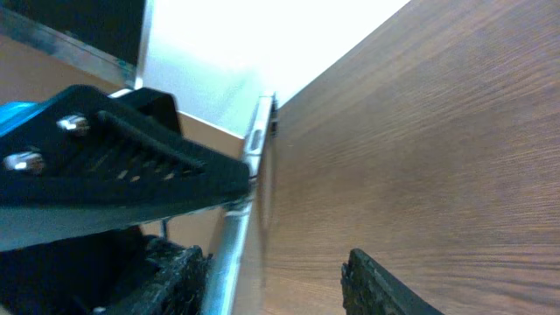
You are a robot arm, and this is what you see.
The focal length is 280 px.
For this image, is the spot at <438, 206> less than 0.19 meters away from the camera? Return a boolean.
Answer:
false
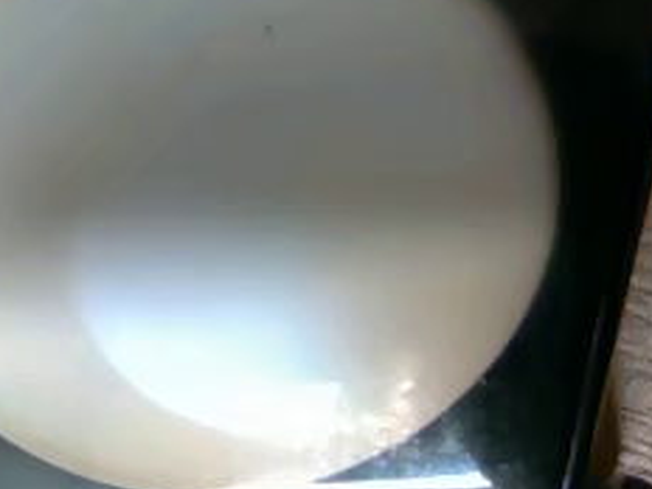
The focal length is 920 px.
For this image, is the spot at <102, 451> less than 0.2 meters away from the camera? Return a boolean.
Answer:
true
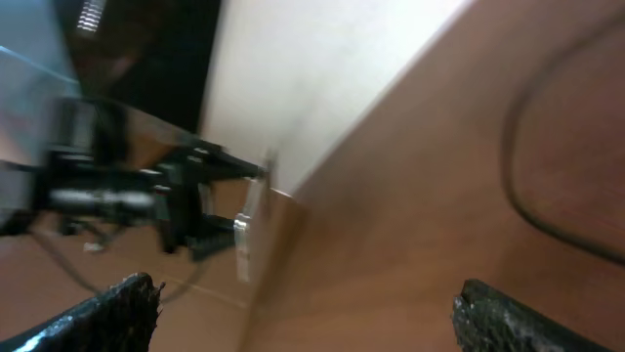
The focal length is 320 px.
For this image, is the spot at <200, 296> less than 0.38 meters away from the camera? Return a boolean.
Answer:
false
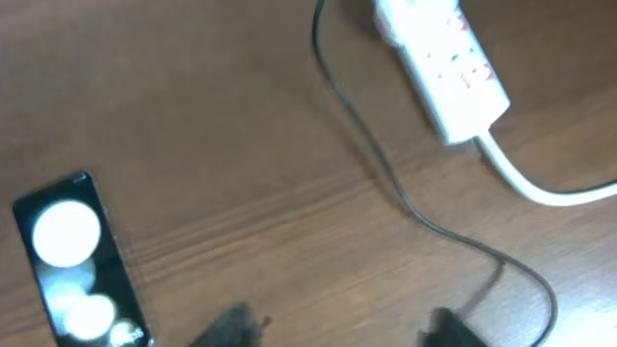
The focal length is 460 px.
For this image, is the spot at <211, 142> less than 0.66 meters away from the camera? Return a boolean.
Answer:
true
